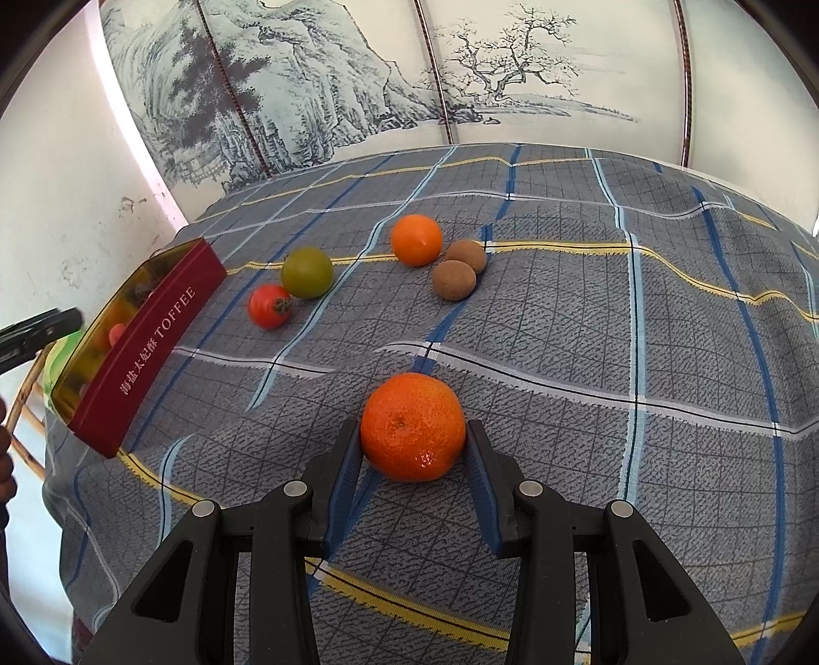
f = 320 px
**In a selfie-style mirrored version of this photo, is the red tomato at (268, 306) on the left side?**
no

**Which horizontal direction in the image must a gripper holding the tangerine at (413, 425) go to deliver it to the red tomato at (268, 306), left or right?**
left

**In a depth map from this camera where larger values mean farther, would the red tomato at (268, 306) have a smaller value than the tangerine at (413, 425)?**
no

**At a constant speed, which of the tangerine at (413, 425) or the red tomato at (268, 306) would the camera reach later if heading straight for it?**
the red tomato

